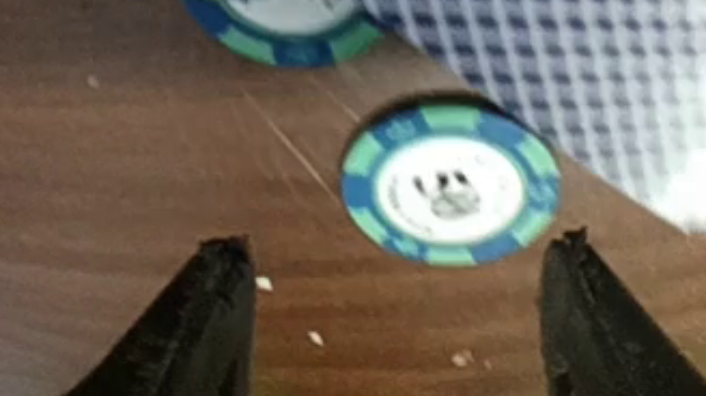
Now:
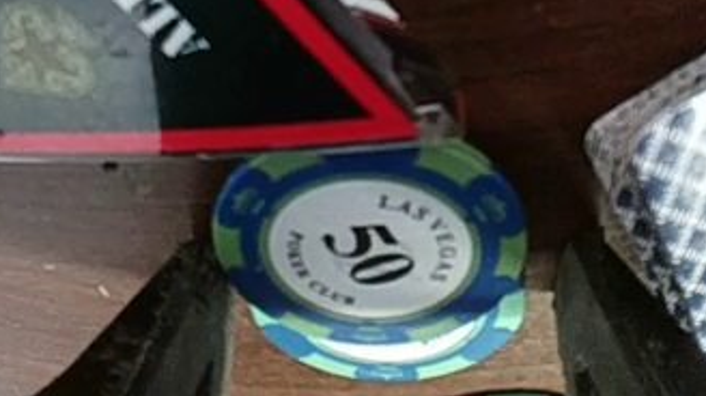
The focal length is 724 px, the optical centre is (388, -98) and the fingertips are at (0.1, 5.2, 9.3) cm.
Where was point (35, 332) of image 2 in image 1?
[6, 62]
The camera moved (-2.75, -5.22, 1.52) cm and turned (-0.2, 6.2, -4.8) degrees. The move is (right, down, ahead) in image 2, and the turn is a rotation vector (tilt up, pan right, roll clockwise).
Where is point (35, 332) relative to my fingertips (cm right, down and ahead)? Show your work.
Match in image 1: (6, 62)
Lens distortion: too large to triangulate
Estimated depth: about 10.3 cm
Right of the camera: about -6.3 cm
Down from the camera: about 7.7 cm
Offset = (right, down, depth) - fingertips = (-6.3, 7.7, 10.3) - (0.1, 5.2, 9.3) = (-6.4, 2.5, 1.0) cm
Between the fingers? no
